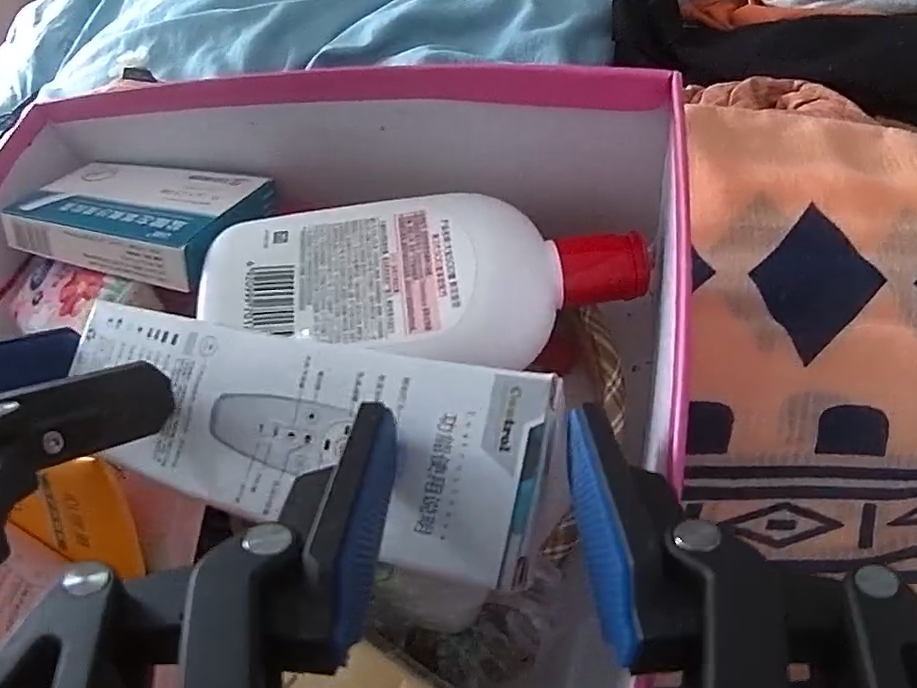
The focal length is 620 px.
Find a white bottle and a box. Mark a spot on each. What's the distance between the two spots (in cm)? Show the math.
White bottle: pixel (455, 278), depth ≈ 18.9 cm
Box: pixel (128, 220), depth ≈ 20.8 cm
Offset in the image plane ≈ 12.8 cm
Depth offset = 20.8 − 18.9 = 1.9 cm
Distance = √(offset in the image plane² + depth offset²) = √(12.8² + 1.9²) = 12.9 cm
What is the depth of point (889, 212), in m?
0.26
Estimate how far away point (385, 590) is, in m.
0.14
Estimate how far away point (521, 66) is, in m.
0.18
